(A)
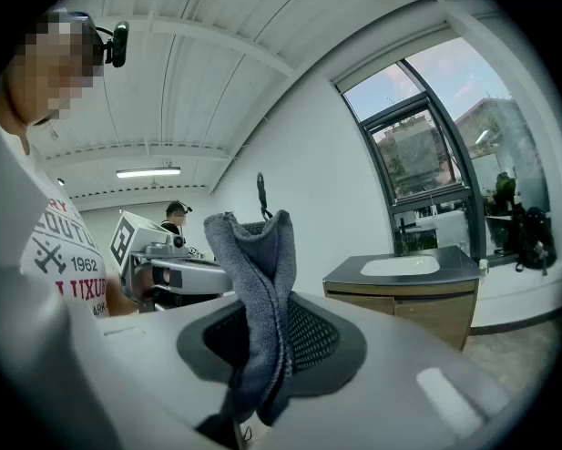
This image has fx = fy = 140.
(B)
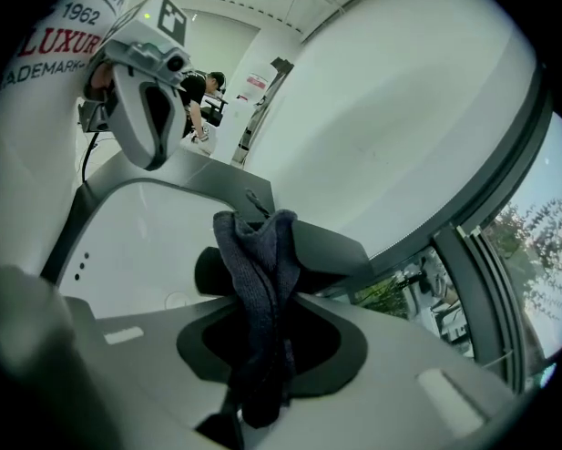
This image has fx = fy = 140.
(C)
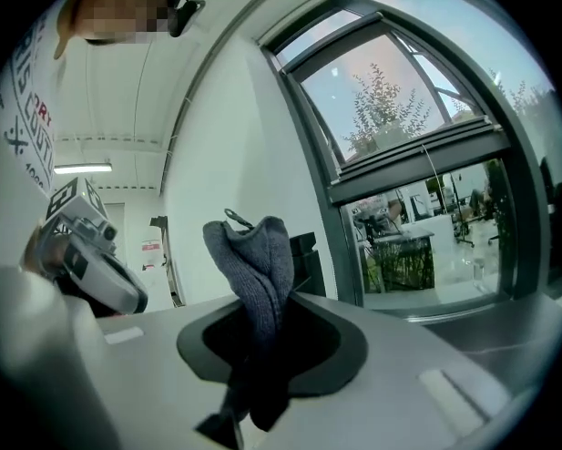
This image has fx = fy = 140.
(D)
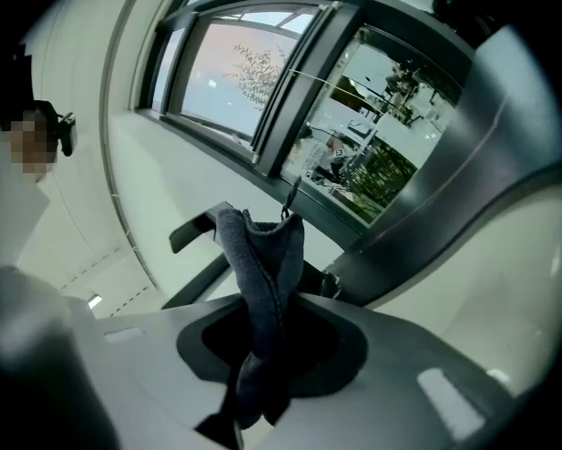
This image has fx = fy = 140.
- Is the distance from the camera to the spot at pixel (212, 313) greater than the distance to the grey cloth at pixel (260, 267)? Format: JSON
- {"value": false}
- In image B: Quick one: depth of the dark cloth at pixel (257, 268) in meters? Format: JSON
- {"value_m": 0.09}
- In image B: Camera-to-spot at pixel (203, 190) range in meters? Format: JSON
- {"value_m": 0.31}
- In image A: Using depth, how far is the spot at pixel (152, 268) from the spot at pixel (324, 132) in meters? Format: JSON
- {"value_m": 1.58}
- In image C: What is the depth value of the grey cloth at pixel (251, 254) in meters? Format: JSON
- {"value_m": 0.09}
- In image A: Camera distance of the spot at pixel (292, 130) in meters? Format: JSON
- {"value_m": 1.50}
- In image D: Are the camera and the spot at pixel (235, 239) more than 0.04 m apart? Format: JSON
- {"value": true}
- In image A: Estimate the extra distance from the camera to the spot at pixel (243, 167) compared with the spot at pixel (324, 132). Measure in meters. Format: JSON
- {"value_m": 1.26}
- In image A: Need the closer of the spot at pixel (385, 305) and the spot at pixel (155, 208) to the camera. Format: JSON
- {"value": "spot at pixel (385, 305)"}
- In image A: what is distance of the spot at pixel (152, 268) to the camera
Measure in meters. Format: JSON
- {"value_m": 0.12}
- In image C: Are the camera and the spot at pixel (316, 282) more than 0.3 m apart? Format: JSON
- {"value": false}
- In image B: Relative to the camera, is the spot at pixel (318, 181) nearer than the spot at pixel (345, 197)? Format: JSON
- {"value": false}
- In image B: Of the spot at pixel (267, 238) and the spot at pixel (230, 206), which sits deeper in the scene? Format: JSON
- {"value": "spot at pixel (230, 206)"}
